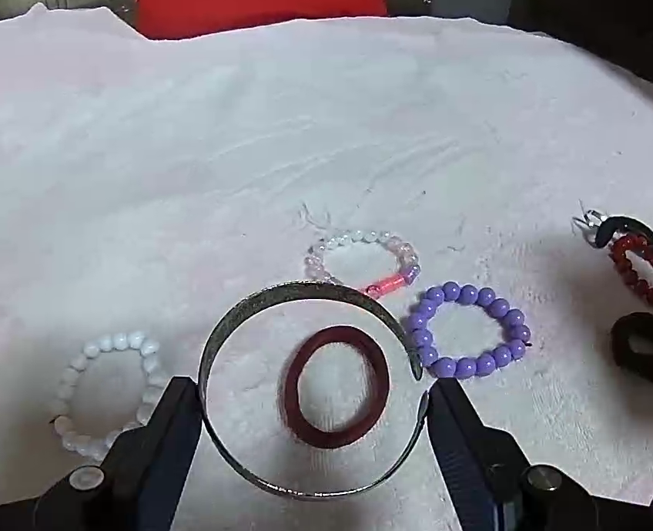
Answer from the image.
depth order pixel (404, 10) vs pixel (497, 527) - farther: pixel (404, 10)
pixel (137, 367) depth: 8.0in
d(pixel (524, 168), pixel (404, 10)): 30.9in
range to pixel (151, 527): 2.8in
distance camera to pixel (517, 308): 8.6in
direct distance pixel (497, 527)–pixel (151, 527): 2.4in
